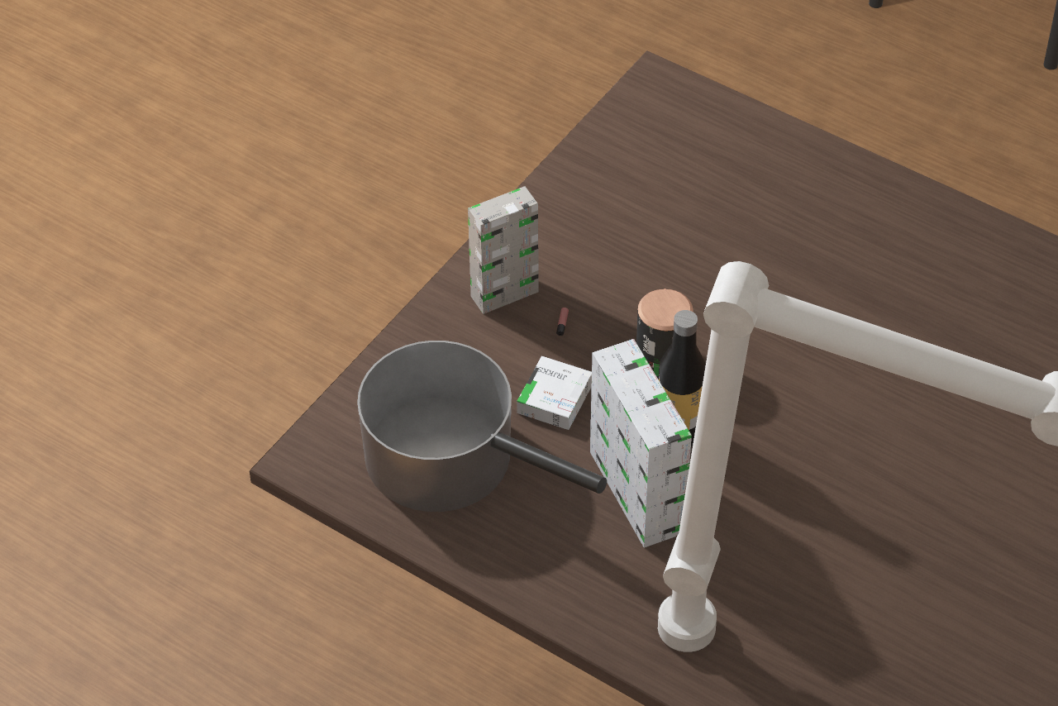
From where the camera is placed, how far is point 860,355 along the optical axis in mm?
2614

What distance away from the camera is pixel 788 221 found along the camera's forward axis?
11.677 feet

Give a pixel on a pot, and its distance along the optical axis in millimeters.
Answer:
(445, 428), 3310 millimeters

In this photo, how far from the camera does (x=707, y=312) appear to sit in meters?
2.601

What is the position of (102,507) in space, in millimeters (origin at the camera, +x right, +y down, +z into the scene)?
(-730, 264, 4230)

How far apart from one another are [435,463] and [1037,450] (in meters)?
0.810

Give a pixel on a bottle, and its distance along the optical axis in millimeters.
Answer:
(683, 369), 3175 millimeters

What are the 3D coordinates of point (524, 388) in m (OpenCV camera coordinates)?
(-0.006, 0.048, 3.324)

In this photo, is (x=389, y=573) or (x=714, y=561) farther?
(x=389, y=573)

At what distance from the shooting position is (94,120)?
4.842 meters

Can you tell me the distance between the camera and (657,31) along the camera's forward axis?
5.000 meters

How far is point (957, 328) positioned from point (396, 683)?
3.747 ft

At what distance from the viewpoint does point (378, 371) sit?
3.251 meters

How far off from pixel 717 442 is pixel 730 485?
48.4 centimetres

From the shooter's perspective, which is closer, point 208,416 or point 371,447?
point 371,447

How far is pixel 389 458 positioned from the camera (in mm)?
3163

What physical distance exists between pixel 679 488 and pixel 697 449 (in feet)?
1.066

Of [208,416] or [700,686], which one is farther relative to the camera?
[208,416]

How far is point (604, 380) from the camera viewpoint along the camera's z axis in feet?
10.232
